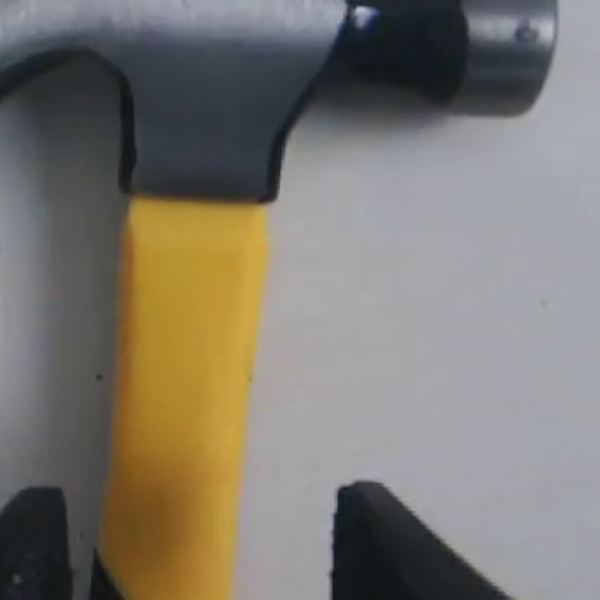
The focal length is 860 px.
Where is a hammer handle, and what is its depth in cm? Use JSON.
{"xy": [193, 256], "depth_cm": 14.1}
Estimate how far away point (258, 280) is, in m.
0.143
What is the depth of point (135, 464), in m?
0.150
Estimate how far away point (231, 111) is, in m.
0.133
